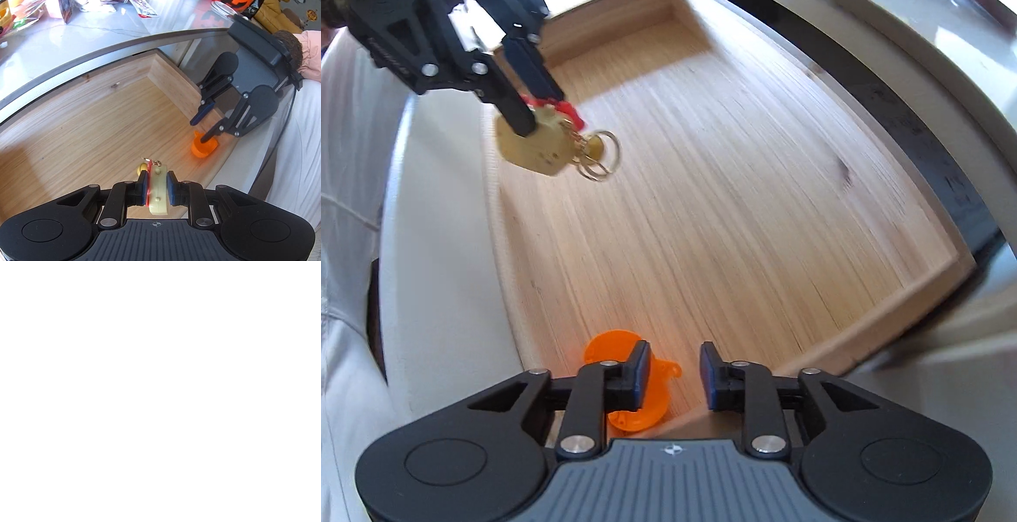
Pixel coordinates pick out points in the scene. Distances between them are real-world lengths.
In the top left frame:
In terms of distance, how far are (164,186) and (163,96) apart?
0.763 feet

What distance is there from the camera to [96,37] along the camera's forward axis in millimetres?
129

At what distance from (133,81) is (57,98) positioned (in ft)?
0.519

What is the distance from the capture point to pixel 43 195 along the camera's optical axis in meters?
0.177

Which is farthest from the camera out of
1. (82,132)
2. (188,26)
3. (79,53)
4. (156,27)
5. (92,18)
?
(82,132)

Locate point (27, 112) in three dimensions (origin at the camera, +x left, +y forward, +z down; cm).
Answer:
(18.2, 16.7, -2.8)

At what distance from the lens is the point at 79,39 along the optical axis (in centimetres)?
12.2

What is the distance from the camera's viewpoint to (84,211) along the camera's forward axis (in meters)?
0.063

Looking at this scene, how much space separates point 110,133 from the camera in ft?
0.834

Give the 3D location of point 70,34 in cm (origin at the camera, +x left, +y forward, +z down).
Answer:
(8.8, 12.1, -9.6)

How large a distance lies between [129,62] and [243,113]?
0.202 meters

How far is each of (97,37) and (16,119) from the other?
15.6 centimetres

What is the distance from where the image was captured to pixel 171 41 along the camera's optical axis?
193 millimetres

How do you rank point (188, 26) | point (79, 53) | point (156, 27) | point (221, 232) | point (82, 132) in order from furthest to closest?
point (82, 132) → point (188, 26) → point (156, 27) → point (79, 53) → point (221, 232)

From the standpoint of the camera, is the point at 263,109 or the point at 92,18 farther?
the point at 263,109

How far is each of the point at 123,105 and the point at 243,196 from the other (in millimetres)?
249

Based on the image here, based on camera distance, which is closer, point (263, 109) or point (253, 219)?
point (253, 219)

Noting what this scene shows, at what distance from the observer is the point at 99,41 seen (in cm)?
12.8

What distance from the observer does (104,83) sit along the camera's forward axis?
0.261 meters

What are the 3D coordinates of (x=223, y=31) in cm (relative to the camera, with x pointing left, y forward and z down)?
(-13.2, 27.8, -20.8)

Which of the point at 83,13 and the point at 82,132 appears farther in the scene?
the point at 82,132

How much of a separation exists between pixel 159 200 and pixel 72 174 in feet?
0.521

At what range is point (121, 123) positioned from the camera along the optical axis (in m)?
0.268
